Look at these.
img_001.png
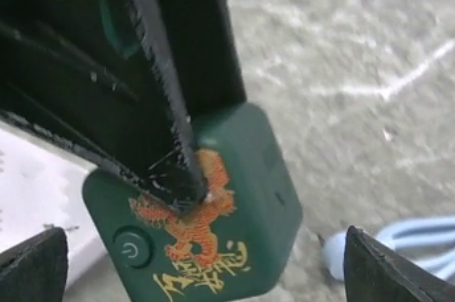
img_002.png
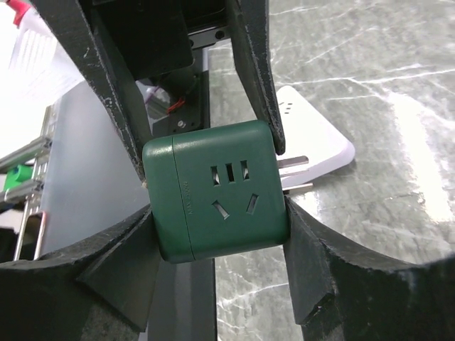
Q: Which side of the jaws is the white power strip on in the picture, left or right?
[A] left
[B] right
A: B
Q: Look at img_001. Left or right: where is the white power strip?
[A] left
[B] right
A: A
